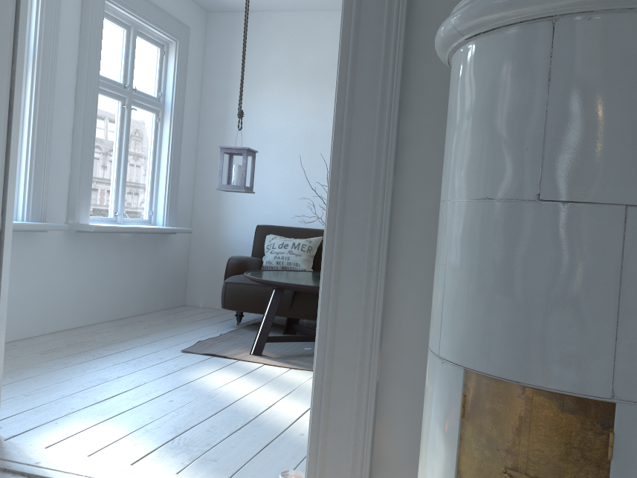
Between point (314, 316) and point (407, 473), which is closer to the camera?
point (407, 473)

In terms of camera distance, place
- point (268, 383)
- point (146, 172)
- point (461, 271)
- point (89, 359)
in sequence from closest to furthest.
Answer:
1. point (461, 271)
2. point (268, 383)
3. point (89, 359)
4. point (146, 172)

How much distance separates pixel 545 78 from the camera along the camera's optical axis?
1.12 metres

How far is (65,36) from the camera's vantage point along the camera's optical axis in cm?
439

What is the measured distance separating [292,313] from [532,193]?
3987 mm

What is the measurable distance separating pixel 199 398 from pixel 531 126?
2.43m

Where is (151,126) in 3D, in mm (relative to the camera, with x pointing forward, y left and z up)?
(5653, 1430, 960)

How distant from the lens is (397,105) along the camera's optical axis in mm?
1731

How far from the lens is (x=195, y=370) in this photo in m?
3.73

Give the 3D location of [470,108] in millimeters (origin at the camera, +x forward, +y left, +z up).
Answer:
(1267, -294, 252)

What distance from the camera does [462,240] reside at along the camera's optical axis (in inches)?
49.7

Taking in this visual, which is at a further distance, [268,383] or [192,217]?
[192,217]

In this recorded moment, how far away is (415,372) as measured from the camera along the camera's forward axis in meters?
1.78

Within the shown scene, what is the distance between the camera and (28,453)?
2.28 metres

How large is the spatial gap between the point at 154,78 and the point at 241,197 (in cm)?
131

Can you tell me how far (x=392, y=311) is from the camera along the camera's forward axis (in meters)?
1.79

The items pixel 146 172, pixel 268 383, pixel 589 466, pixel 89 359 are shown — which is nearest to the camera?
pixel 589 466

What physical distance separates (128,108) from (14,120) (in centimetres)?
286

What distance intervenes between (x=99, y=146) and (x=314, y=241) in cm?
188

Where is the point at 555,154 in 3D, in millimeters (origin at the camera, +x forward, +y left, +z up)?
(1105, -400, 143)

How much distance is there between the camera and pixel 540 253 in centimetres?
112

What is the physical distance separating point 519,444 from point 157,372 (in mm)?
2783

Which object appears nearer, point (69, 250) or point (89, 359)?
point (89, 359)
